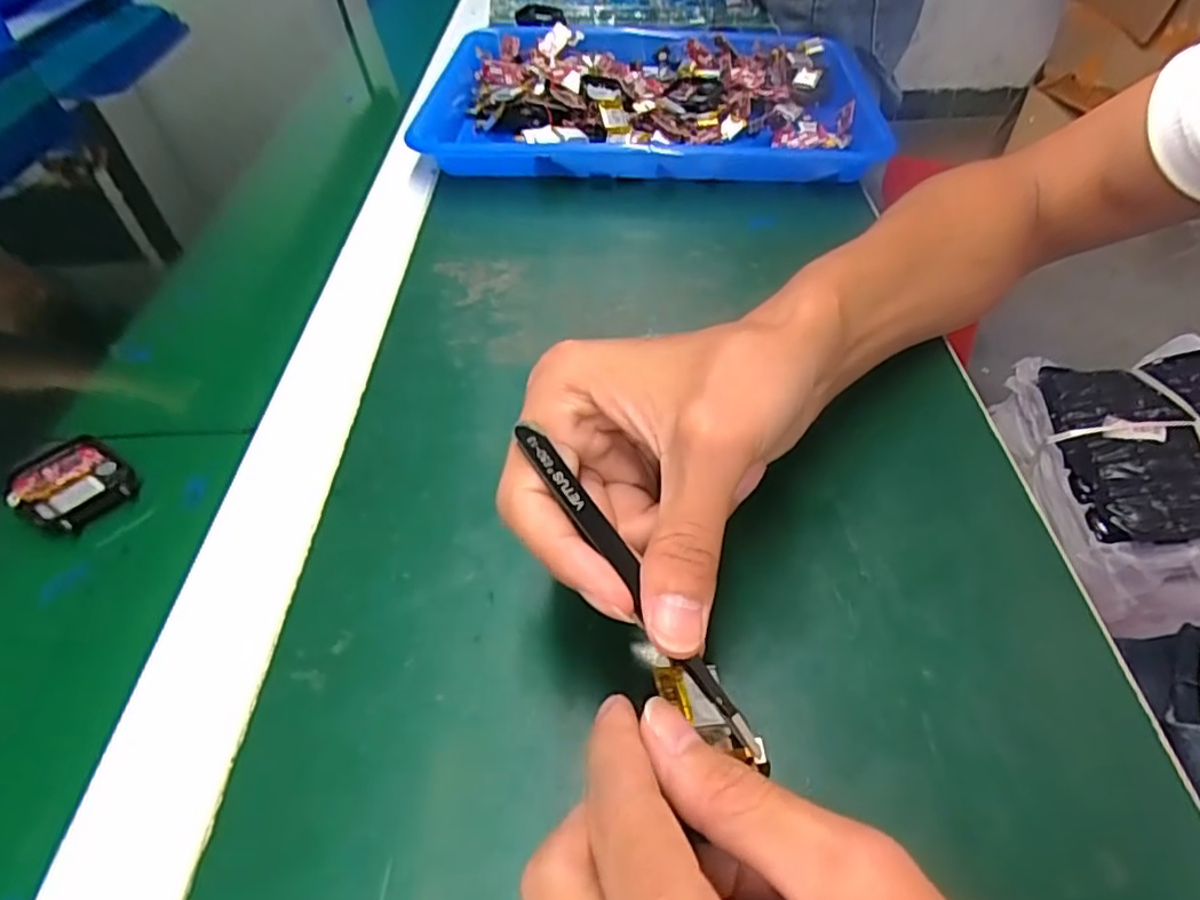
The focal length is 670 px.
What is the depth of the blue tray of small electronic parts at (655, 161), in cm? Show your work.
Edges: (405, 131), (896, 140)
True size across the line of sight ≈ 38.8 cm
Size in pixels = √((896 - 405)² + (140 - 131)²) = 491 px
Depth = focal length · true size / size in pixels = 670 · 38.8 / 491 = 52.9 cm
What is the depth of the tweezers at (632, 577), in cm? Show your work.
Edges: (523, 424), (768, 773)
True size across the line of sight ≈ 12.5 cm
Size in pixels = √((768 - 523)² + (773 - 424)²) = 426 px
Depth = focal length · true size / size in pixels = 670 · 12.5 / 426 = 19.7 cm
